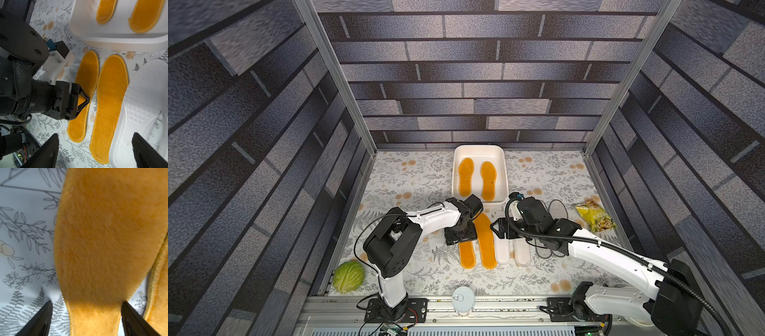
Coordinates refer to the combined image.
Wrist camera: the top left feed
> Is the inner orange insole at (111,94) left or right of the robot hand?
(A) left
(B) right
B
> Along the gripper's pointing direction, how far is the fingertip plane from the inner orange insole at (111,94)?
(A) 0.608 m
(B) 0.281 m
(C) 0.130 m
C
